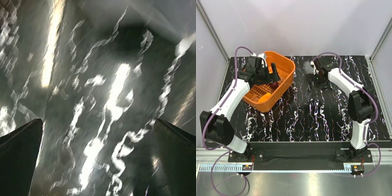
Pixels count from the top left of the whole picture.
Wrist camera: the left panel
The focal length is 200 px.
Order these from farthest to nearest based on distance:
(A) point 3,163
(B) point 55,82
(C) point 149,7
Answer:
(B) point 55,82
(C) point 149,7
(A) point 3,163

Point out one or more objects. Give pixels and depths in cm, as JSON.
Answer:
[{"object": "table", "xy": [98, 104], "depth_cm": 24.1}]

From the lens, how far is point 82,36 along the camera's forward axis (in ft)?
0.673

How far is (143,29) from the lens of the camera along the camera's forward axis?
0.191 m

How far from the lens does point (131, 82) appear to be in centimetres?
22.0

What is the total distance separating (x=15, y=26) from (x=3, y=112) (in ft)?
0.404

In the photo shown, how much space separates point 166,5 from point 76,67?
0.110 m

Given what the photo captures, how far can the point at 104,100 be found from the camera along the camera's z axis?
237 millimetres

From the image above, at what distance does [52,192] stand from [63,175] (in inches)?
2.15

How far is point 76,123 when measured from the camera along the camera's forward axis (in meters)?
0.262

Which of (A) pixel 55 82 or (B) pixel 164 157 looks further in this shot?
(A) pixel 55 82

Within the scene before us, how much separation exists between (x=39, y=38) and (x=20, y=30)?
2.3cm

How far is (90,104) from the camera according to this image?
0.243m

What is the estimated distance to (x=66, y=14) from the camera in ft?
0.646

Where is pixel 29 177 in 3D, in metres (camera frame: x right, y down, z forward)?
(-0.043, 0.049, 0.122)

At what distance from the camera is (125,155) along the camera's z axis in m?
0.274

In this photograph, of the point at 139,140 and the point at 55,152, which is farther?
the point at 55,152

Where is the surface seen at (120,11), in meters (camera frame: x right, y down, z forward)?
(0.022, -0.083, 0.187)
